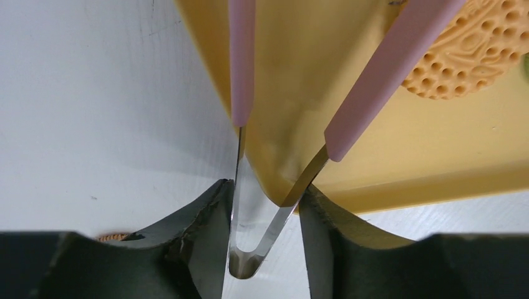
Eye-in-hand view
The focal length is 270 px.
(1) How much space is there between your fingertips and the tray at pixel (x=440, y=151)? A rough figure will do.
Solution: 4 in away.
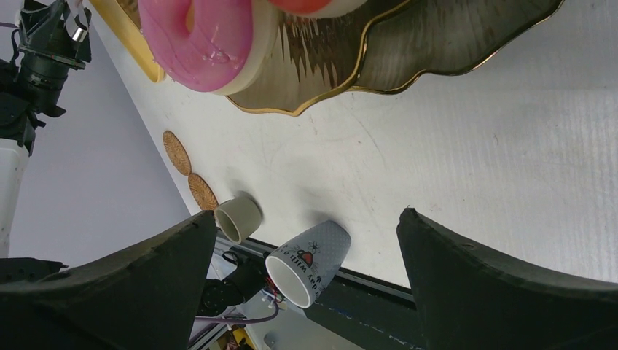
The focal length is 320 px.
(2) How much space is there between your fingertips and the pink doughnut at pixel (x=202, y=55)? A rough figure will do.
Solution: 3 in away.
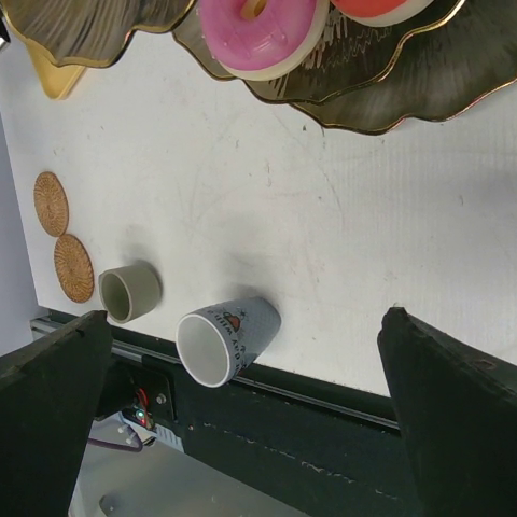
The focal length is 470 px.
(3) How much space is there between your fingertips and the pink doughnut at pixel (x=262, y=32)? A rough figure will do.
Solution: 6 in away.
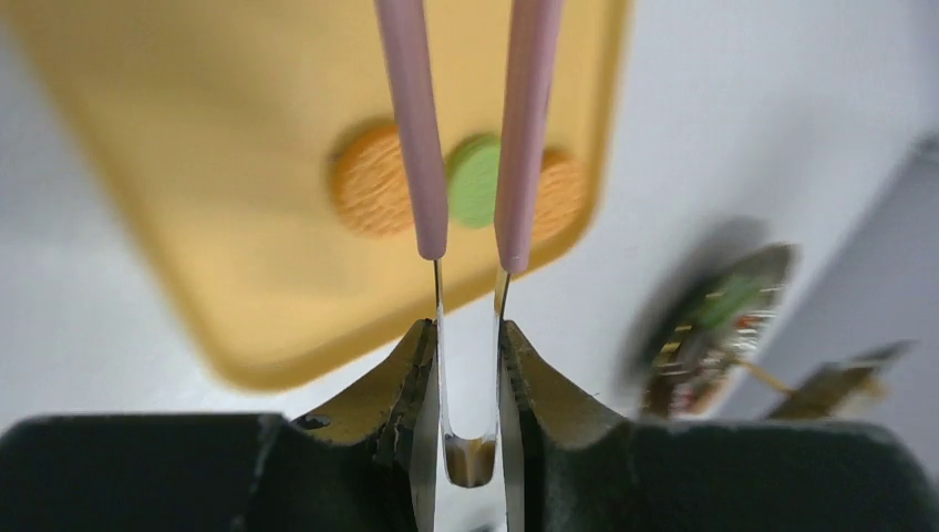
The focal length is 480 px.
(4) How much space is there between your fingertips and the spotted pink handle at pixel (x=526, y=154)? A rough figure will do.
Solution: 2 in away.
